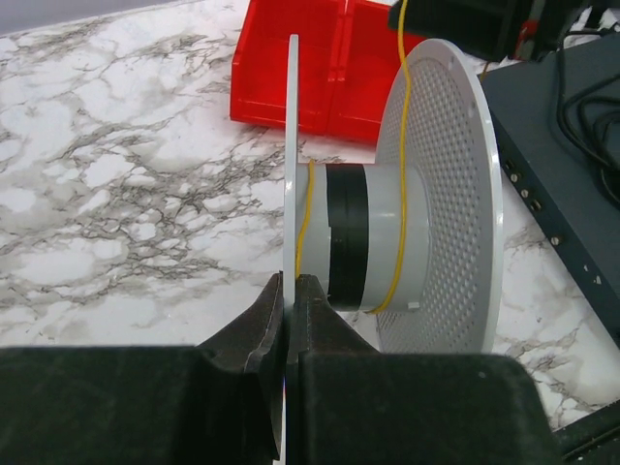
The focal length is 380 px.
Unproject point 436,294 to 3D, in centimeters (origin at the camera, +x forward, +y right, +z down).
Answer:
(15.9, 5.2, 2.4)

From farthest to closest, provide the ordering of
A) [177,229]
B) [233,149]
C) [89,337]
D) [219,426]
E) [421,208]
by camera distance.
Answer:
[233,149] > [177,229] > [89,337] > [421,208] > [219,426]

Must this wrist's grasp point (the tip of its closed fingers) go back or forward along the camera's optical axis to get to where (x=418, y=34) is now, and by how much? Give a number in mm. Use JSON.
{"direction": "forward", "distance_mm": 78}

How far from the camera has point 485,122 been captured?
124 mm

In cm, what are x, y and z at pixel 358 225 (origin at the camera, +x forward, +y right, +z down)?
(17.3, 2.1, -0.5)

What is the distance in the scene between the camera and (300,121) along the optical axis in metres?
0.466

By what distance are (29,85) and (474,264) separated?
598 millimetres

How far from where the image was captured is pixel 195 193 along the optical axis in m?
0.459

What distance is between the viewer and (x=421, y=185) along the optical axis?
0.174 metres

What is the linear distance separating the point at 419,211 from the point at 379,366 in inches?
5.68

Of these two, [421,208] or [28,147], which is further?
[28,147]

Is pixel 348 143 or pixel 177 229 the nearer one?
pixel 177 229

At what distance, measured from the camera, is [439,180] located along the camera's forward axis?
0.157 metres

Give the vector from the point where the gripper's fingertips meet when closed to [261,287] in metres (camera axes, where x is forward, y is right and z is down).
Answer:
(0.277, -0.051, 0.037)

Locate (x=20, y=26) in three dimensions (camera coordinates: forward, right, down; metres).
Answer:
(0.525, -0.407, -0.294)

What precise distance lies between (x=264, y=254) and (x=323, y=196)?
0.888 feet

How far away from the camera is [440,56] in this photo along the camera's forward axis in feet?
0.516

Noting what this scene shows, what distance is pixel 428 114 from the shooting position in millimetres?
168

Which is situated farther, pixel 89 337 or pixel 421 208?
pixel 89 337

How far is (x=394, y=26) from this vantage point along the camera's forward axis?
236 mm

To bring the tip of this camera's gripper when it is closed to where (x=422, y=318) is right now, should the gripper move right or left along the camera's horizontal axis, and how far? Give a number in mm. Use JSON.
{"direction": "right", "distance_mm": 56}

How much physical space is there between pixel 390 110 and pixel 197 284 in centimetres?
29.5

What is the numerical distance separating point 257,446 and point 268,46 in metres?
0.570

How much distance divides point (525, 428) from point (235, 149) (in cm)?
48.6

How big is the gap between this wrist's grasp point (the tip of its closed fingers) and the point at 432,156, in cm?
8.1

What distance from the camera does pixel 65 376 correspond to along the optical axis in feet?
0.107

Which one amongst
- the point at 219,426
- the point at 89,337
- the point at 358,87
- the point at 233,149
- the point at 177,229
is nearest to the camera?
the point at 219,426
